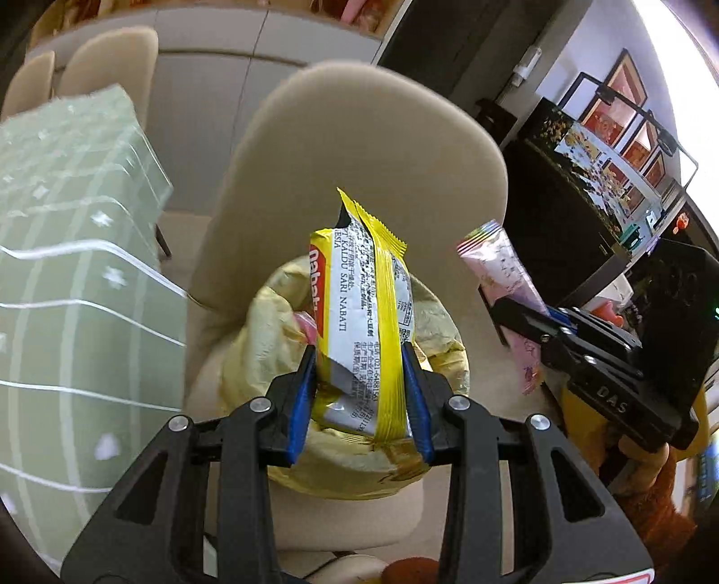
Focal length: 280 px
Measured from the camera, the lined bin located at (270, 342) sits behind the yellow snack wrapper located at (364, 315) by 9 centimetres.
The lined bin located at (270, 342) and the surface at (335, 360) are 11 centimetres apart.
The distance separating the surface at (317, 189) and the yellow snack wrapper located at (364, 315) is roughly 25 centimetres.
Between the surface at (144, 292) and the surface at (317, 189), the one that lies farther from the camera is the surface at (317, 189).
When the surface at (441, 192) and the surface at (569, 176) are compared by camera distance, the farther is the surface at (569, 176).
